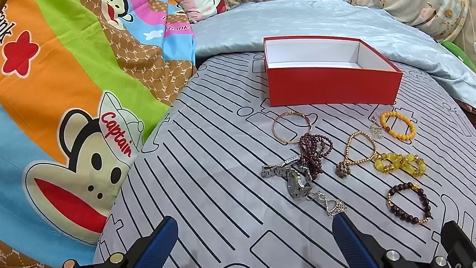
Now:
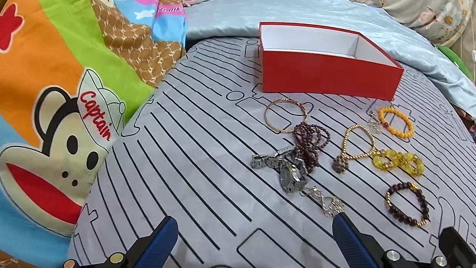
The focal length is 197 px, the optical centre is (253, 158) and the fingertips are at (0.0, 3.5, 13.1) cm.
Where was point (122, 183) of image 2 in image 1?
[145, 194]
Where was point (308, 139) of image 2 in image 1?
[312, 148]
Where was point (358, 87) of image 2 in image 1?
[361, 94]
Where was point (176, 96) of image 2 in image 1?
[191, 114]
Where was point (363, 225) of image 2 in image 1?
[364, 225]
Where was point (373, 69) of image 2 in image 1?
[374, 76]
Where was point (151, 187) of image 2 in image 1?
[173, 198]
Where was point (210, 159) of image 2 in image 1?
[225, 171]
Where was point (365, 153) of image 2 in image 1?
[367, 158]
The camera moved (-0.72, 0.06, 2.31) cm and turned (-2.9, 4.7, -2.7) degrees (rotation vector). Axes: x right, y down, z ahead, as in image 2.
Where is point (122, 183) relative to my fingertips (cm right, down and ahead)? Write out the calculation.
Match in image 1: (145, 194)
Lens distortion: too large to triangulate
Depth ≈ 18.5 cm
Right of the camera ≈ -14.7 cm
Down from the camera ≈ 2.7 cm
Offset = (right, down, depth) - fingertips = (-14.7, 2.7, 18.5) - (0.0, 3.5, 13.1) = (-14.7, -0.8, 5.4) cm
Is that point where the fingertips would close? no
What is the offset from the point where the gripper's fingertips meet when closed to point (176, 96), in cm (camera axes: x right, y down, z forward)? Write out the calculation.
Match in image 1: (191, 114)
Lens distortion: small
Corrected for the turn = (191, 114) rotated by (2.9, -4.7, 2.7) degrees = (174, 99)
Disparity in y = 99 - 96 = 3 px, too small to triangulate
Depth ≈ 27.4 cm
Right of the camera ≈ -11.7 cm
Down from the camera ≈ -9.5 cm
Offset = (right, down, depth) - fingertips = (-11.7, -9.5, 27.4) - (0.0, 3.5, 13.1) = (-11.7, -13.0, 14.3) cm
Is that point where the fingertips would close? no
